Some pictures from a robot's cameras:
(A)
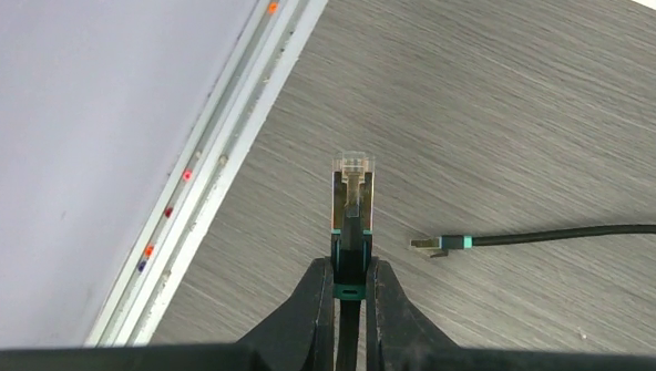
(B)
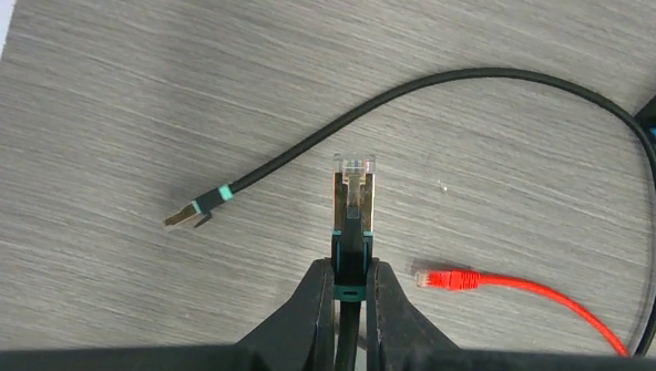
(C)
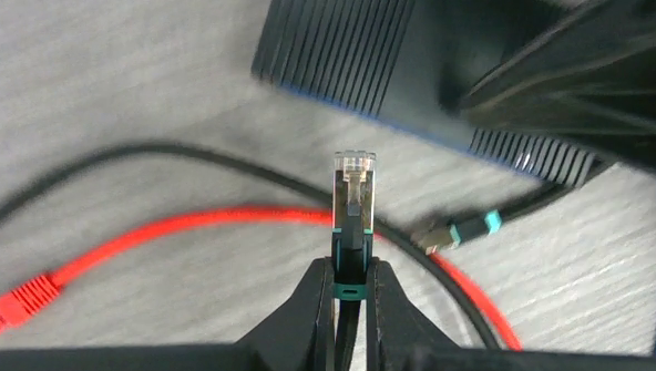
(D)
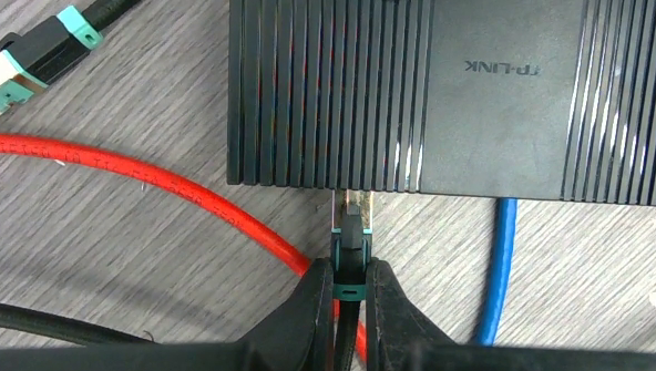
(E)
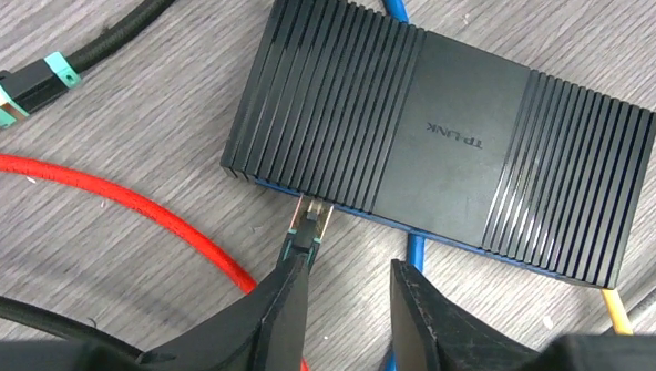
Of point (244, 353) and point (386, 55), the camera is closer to point (244, 353).
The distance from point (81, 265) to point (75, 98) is 6.0cm.
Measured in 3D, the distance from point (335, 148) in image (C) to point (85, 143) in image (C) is 10.4cm.
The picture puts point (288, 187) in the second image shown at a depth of 30.9cm.
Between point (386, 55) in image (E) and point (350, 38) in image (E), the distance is 1.3cm.
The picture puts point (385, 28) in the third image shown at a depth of 18.6cm.
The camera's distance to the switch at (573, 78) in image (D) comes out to 12.1cm.
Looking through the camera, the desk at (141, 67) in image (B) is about 30.0cm away.
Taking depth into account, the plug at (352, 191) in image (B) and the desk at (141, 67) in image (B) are 21.7cm apart.
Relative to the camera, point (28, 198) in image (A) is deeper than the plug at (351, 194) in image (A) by 17.5cm.
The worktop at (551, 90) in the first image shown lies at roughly 33.9cm from the camera.
